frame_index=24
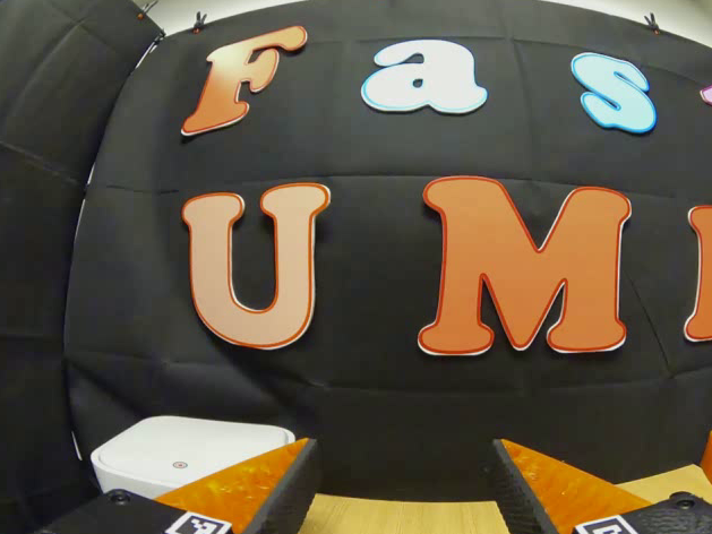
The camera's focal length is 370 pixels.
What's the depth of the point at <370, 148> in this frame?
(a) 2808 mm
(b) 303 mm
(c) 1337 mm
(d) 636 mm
(d) 636 mm

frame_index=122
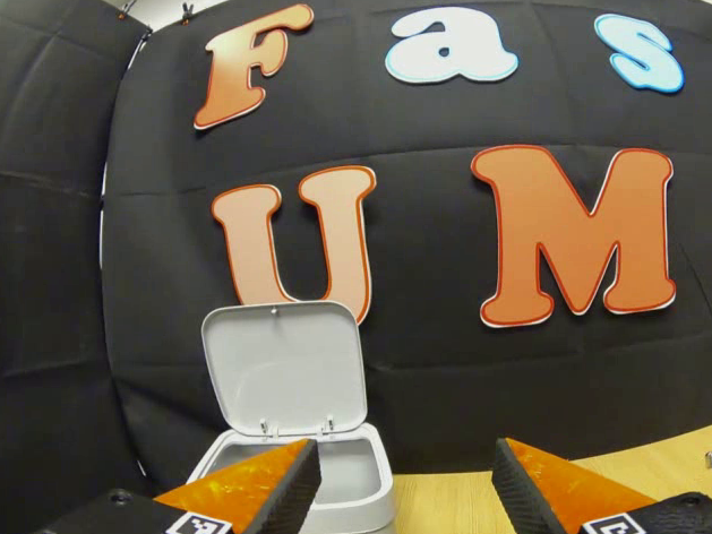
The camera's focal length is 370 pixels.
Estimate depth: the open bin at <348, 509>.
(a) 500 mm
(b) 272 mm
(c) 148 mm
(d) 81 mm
(b) 272 mm

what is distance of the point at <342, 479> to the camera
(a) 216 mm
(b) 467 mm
(b) 467 mm

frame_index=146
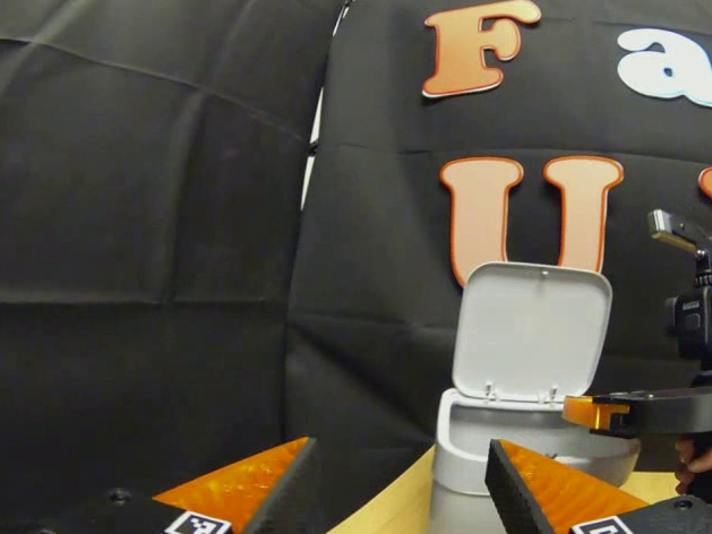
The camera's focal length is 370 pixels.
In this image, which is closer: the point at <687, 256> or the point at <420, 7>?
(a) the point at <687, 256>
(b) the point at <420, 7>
(a) the point at <687, 256>

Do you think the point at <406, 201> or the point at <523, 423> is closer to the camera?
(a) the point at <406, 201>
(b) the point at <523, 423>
(b) the point at <523, 423>

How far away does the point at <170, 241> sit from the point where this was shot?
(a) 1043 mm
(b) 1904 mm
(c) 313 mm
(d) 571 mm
(d) 571 mm

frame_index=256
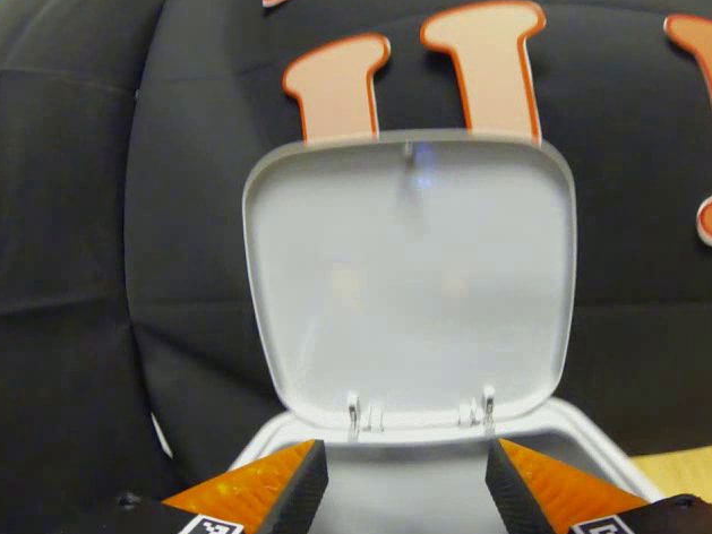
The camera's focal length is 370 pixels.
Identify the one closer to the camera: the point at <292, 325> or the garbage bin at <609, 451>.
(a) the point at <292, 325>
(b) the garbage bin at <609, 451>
(b) the garbage bin at <609, 451>

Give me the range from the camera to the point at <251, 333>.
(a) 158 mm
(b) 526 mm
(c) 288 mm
(b) 526 mm

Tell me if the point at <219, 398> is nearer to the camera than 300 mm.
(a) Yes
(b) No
(b) No

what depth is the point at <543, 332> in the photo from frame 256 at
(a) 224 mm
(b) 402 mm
(a) 224 mm

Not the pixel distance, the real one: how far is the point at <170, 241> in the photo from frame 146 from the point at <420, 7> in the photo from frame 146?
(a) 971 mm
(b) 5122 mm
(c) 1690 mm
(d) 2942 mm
(a) 971 mm

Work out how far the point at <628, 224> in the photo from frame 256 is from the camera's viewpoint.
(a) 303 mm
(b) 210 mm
(a) 303 mm

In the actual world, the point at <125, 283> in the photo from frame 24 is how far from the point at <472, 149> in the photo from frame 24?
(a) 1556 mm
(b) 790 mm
(b) 790 mm

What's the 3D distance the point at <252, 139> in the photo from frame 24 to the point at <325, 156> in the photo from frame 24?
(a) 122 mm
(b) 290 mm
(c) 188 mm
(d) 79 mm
(c) 188 mm

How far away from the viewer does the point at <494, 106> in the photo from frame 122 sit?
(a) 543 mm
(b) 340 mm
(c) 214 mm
(a) 543 mm

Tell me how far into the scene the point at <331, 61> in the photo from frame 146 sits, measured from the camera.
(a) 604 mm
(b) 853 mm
(b) 853 mm

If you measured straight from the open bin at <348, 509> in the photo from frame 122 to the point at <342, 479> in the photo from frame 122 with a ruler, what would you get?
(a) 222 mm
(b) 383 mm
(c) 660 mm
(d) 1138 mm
(a) 222 mm

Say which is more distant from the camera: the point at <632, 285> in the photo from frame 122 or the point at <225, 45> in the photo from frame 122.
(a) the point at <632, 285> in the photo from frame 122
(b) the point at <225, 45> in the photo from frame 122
(b) the point at <225, 45> in the photo from frame 122

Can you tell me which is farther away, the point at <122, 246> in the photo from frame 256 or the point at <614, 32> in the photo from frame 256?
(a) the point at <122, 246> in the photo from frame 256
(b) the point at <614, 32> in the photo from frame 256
(a) the point at <122, 246> in the photo from frame 256

